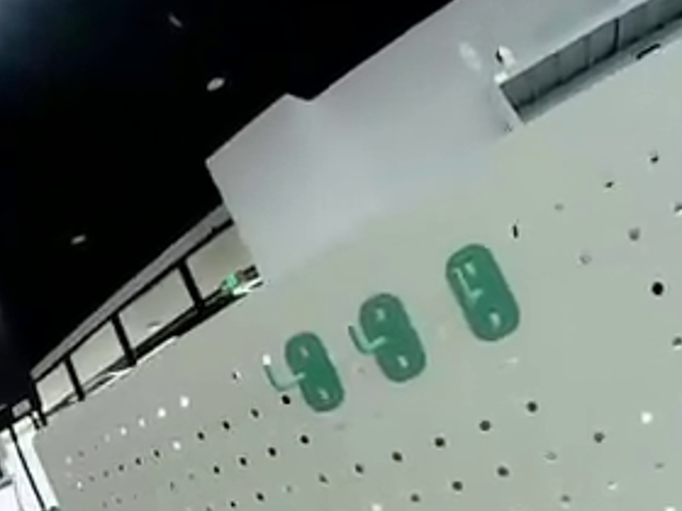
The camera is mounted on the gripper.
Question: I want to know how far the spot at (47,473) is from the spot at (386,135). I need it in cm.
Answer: about 263 cm

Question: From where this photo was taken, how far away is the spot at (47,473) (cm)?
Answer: about 42 cm

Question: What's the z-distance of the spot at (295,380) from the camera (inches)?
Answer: about 11 in

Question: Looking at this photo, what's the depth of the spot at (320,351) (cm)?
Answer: about 28 cm

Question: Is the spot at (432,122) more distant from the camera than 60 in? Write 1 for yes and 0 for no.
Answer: 1

